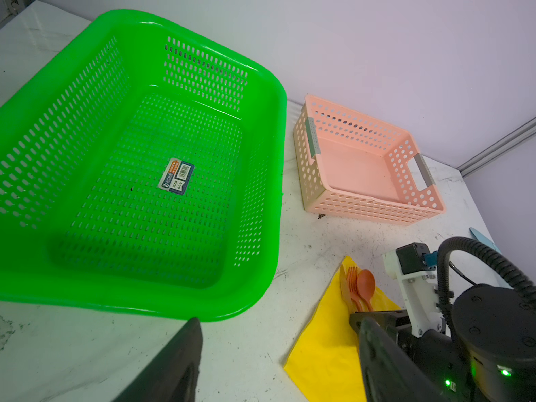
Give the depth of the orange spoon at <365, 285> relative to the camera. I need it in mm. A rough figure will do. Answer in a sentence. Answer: The orange spoon at <365, 285> sits 376 millimetres from the camera.
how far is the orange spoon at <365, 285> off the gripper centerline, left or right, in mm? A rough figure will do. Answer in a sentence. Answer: The lateral move that lines the hand up with the orange spoon at <365, 285> is 137 millimetres right.
